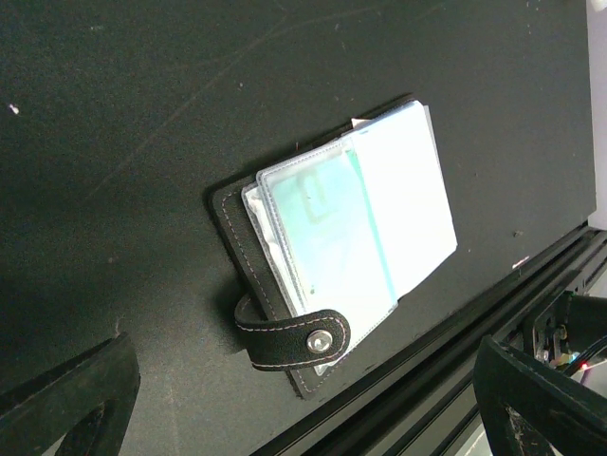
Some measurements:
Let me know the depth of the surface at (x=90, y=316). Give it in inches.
4.5 in
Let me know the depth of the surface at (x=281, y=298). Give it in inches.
6.1 in
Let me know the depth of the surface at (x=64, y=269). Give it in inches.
4.3 in
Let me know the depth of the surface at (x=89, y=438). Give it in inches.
3.2 in
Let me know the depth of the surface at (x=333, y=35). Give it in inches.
7.3 in
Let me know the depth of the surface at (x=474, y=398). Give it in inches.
11.1 in
